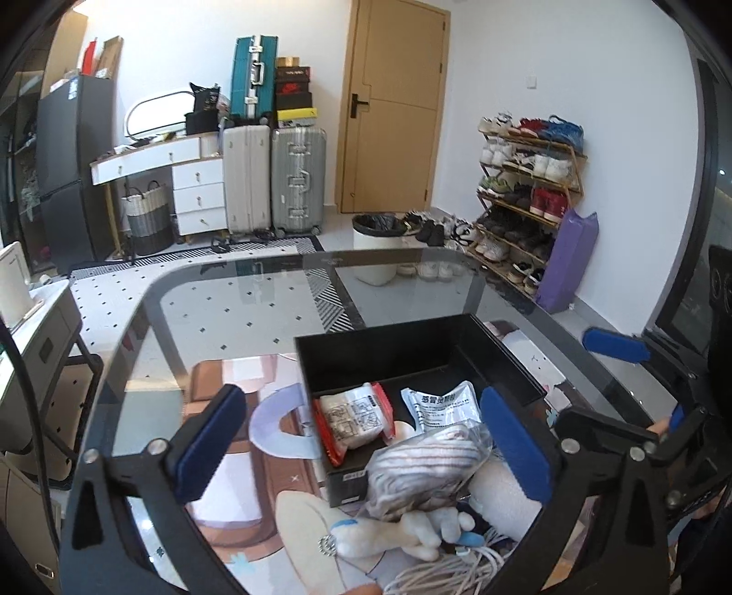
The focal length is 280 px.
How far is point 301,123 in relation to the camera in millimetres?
1534

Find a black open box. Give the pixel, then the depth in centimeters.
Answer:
(411, 354), 27.0 centimeters

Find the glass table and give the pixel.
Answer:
[256,293]

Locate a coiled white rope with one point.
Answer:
(457, 571)

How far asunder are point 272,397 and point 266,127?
1.728 meters

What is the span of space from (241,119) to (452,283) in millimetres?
1654

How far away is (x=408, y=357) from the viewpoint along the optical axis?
27.0cm

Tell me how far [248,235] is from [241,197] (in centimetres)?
26.6

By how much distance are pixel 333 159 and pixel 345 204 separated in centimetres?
43.3

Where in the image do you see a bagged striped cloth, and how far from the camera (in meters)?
[422, 471], 0.111 meters

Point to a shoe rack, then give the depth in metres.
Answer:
(530, 192), 1.343 metres

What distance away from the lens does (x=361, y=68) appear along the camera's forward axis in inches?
65.84

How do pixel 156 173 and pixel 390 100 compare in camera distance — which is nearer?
pixel 156 173

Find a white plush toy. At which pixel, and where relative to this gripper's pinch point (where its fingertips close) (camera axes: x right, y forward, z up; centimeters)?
(411, 536), offset (3.1, 0.2, -11.4)

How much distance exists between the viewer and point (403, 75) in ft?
5.881

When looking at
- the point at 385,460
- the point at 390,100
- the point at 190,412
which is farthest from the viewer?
the point at 390,100

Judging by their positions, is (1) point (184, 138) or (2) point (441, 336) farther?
(1) point (184, 138)

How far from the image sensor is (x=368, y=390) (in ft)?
0.781

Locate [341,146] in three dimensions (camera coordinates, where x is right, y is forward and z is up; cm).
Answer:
(-18.9, 204.4, 129.6)

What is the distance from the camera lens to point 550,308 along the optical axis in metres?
1.270

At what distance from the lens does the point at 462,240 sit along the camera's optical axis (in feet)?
6.379

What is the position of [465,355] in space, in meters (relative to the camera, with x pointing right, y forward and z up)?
(0.106, 0.279, -0.054)

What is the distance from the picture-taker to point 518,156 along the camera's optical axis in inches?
51.28
